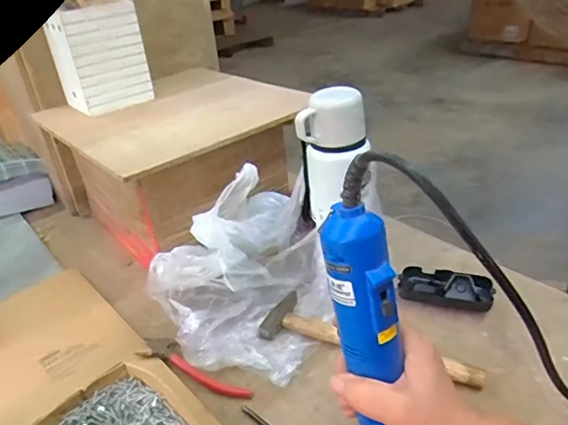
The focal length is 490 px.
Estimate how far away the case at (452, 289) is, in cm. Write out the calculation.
Edges: (398, 280), (494, 297)
Physical size ≈ 12.1 cm
Size in pixels = √((494 − 398)² + (297 − 280)²) = 97 px
Depth = focal length × physical size ÷ size in pixels = 490 × 12.1 ÷ 97 = 61.1 cm
